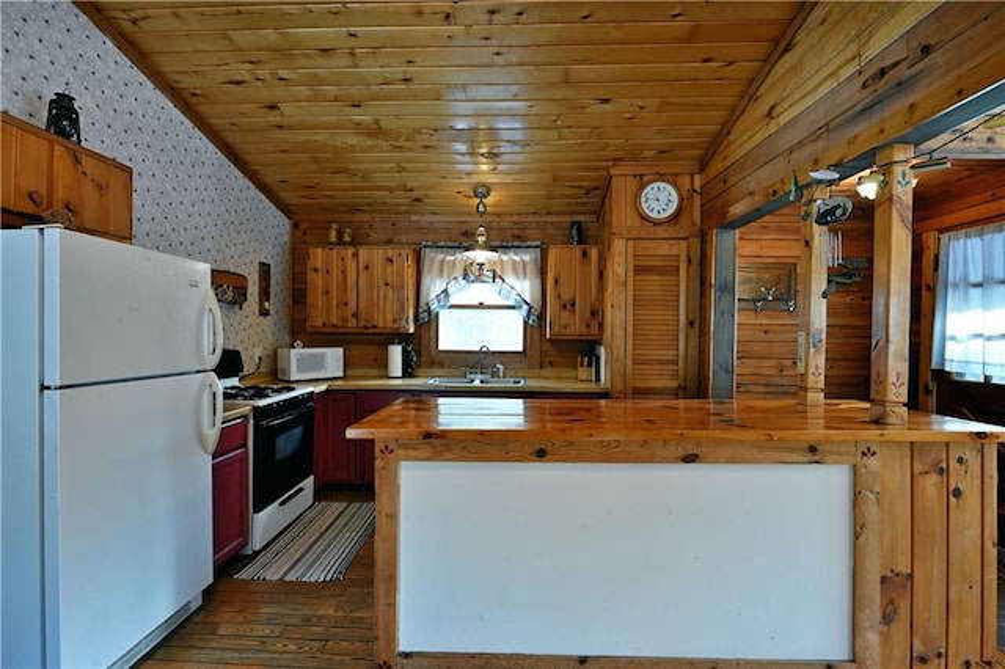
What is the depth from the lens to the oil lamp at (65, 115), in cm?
212.9
